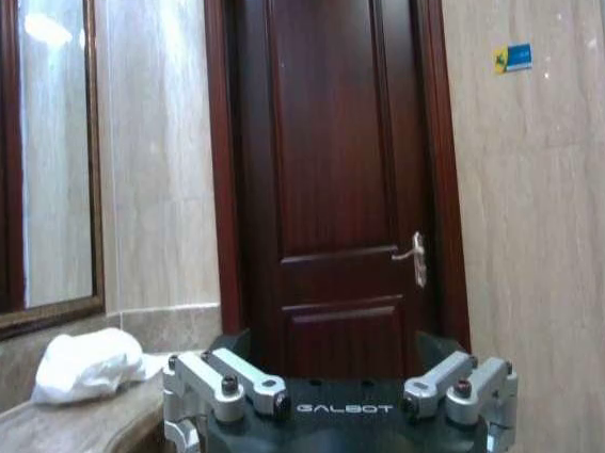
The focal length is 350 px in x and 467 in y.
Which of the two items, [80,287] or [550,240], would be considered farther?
[80,287]

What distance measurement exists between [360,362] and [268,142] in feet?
2.314

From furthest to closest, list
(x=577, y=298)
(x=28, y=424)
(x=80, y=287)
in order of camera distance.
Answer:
(x=80, y=287), (x=577, y=298), (x=28, y=424)

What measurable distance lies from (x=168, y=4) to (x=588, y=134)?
150.1 centimetres

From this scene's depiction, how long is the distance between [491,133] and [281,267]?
809 mm

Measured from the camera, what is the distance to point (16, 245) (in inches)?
52.11

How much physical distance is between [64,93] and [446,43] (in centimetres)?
140.0

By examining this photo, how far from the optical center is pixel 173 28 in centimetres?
129.8

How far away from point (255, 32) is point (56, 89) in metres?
0.766

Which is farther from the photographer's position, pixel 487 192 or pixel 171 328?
pixel 171 328

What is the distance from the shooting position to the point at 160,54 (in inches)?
51.24

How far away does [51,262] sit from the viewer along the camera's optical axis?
1.308 meters

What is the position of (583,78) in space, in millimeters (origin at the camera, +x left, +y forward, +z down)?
(-925, 1103, -367)

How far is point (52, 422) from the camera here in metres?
0.773

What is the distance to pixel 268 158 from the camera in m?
1.329

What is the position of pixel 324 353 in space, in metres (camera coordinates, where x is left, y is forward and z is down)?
(-0.083, 1.277, 0.350)

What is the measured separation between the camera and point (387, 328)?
1249 millimetres

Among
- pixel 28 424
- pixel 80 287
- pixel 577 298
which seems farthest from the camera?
pixel 80 287

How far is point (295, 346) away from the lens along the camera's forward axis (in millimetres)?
1292

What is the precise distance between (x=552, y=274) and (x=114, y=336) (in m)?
1.341

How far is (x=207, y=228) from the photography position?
125.0 centimetres

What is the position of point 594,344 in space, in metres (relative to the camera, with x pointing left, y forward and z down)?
(-0.930, 1.065, 0.283)

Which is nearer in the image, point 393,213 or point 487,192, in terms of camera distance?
point 487,192
